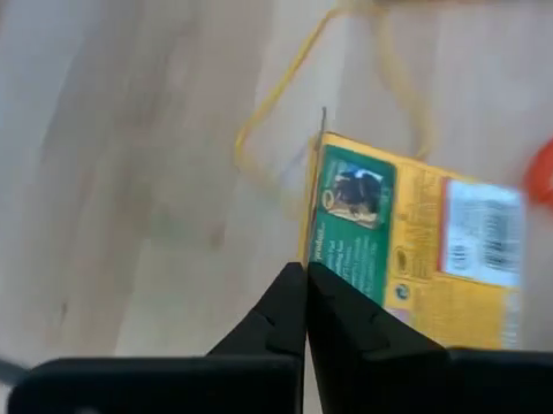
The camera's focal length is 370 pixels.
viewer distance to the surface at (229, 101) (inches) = 8.7
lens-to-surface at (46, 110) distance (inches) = 10.0
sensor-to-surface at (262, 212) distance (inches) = 7.9
